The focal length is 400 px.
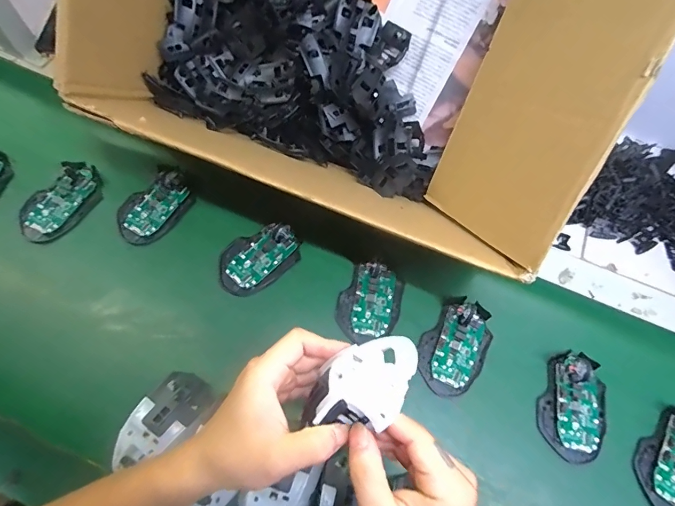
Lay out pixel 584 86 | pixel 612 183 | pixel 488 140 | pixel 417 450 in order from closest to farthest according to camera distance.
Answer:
pixel 417 450 → pixel 584 86 → pixel 488 140 → pixel 612 183

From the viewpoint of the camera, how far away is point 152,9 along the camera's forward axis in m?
0.492

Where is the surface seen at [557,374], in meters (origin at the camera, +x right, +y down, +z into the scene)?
(0.253, 0.140, 0.457)

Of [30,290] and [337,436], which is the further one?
[30,290]

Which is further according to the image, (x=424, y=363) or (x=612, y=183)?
(x=612, y=183)

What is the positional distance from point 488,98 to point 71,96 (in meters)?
0.439

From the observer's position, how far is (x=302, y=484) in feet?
1.245

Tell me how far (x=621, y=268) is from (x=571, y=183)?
0.922ft

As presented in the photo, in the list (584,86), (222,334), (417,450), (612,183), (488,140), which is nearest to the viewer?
(417,450)

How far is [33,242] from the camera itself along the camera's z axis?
1.611 ft

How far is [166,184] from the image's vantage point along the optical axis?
0.522m

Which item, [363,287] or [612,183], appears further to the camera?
[612,183]

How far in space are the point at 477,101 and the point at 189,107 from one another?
34.6 centimetres

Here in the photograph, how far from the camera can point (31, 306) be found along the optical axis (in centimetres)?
46.5

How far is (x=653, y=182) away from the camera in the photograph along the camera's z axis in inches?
22.29

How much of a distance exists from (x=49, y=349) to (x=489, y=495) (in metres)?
0.500

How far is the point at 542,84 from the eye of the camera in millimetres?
370

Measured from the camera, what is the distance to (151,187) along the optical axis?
52.4 cm

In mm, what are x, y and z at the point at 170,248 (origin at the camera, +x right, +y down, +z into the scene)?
(-212, -6, 503)

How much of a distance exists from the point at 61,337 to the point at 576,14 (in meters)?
0.615

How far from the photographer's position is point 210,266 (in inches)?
19.43

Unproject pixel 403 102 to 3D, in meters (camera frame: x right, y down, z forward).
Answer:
(0.085, -0.193, 0.508)

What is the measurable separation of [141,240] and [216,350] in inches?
6.74
